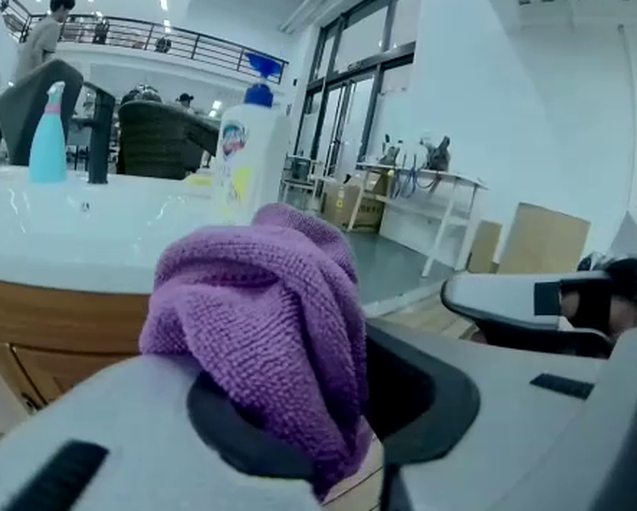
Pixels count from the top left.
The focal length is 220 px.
Q: Give me the range from the camera to pixel [406, 271]. [metres] Roughly is fine. Number only.
A: 1.6
Q: Give me the range from the camera to pixel [340, 79]. [metres] Roughly is fine. Number only.
A: 3.4
Q: Give me the range from the camera to pixel [478, 72]. [metres] Roughly is fine. Number only.
A: 1.4
Q: Give me the range from the camera to pixel [278, 55]. [metres] Roughly is fine. Number only.
A: 4.2
Q: Give me the range from the camera to pixel [294, 10]. [metres] Roughly is fine. Number only.
A: 3.5
Q: Give me the range from the camera to pixel [200, 138]. [metres] Roughly is fine. Number only.
A: 0.5
